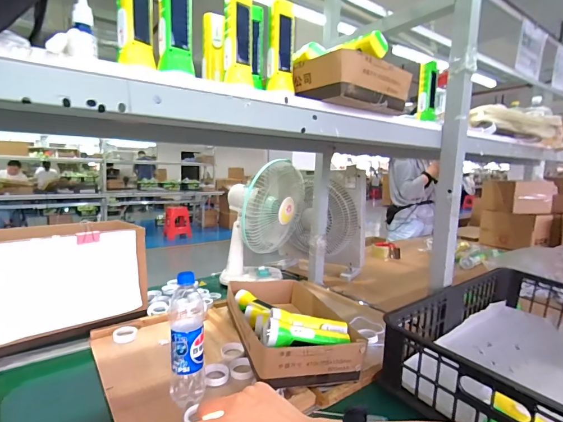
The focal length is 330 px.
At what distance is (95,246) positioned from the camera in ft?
2.658

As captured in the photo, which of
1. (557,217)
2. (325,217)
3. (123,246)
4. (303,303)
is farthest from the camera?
(557,217)

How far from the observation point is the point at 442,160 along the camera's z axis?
32.43 inches

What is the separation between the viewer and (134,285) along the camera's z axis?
858 millimetres

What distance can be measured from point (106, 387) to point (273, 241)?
2.793 feet

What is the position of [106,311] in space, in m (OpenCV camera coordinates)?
(-0.443, 0.253, 0.815)

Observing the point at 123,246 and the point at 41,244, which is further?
the point at 123,246

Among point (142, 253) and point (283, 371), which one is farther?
point (142, 253)

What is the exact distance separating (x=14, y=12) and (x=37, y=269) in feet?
1.927

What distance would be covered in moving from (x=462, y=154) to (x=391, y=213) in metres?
1.678

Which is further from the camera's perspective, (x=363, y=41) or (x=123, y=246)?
(x=123, y=246)

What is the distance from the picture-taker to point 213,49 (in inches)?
24.17

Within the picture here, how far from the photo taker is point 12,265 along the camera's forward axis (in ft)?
2.262

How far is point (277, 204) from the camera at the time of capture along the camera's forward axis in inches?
46.22

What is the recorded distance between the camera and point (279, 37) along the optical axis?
1.822 feet

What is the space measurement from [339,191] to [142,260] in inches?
30.84

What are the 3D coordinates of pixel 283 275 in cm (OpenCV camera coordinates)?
(0.8, 26.9, 136.1)

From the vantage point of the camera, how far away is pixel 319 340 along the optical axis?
2.050ft

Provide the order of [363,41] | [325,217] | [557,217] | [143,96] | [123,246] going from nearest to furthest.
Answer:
1. [143,96]
2. [363,41]
3. [123,246]
4. [325,217]
5. [557,217]

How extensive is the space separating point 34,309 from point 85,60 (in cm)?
62.4

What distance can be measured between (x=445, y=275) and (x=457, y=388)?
0.356 metres

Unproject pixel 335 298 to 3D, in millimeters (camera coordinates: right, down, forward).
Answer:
(180, 293, 1098)

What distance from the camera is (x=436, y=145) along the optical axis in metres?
0.847
